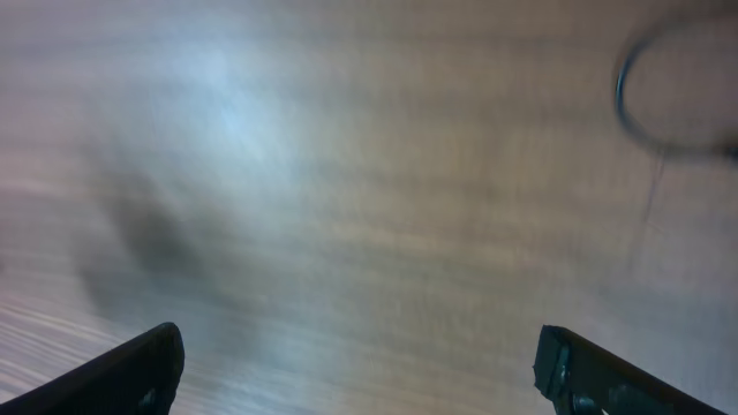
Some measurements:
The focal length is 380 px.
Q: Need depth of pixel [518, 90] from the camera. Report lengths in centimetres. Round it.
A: Close to 25 cm.
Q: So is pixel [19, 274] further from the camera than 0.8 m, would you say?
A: No.
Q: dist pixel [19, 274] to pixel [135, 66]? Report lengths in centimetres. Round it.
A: About 28 cm, straight-line.
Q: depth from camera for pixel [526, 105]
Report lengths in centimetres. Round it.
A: About 25 cm.
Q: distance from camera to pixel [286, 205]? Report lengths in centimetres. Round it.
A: About 31 cm.
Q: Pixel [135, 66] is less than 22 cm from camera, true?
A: No.
